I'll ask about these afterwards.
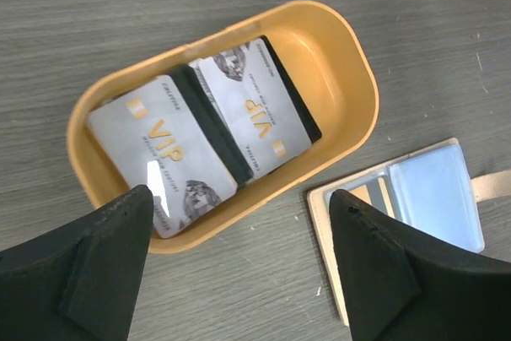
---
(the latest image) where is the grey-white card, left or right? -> Left.
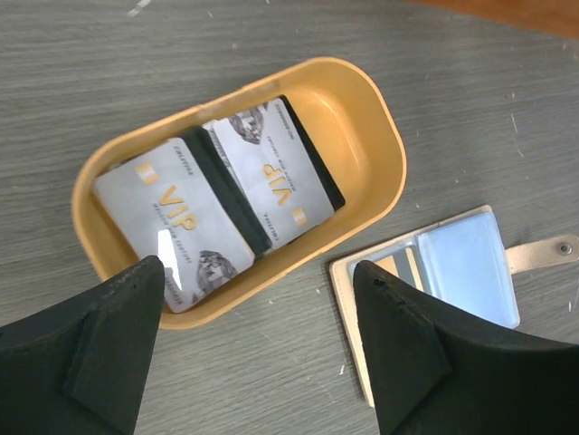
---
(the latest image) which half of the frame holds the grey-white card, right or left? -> Left.
